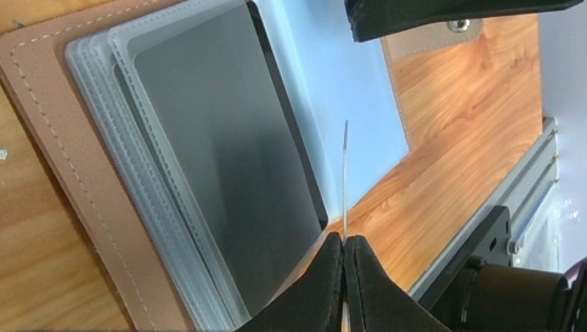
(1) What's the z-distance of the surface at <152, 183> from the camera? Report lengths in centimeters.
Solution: It's 14.0cm away.
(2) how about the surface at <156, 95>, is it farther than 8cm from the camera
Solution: yes
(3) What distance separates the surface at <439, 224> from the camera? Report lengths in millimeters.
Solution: Approximately 316mm.
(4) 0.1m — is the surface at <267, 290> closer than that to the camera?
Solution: no
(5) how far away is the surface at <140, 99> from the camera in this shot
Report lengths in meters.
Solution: 0.133m.
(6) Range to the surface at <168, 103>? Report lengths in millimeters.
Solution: Its depth is about 139mm.
